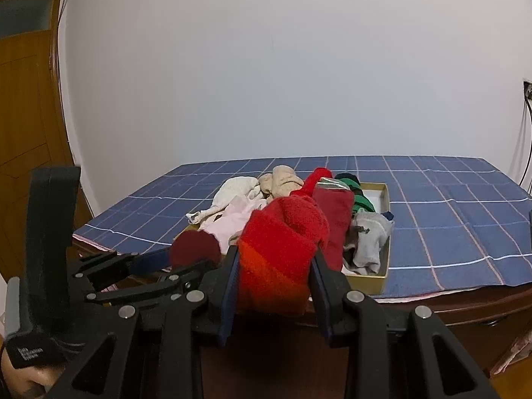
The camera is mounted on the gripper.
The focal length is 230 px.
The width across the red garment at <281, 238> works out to 0.035 m.
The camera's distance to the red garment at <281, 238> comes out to 0.106 m.
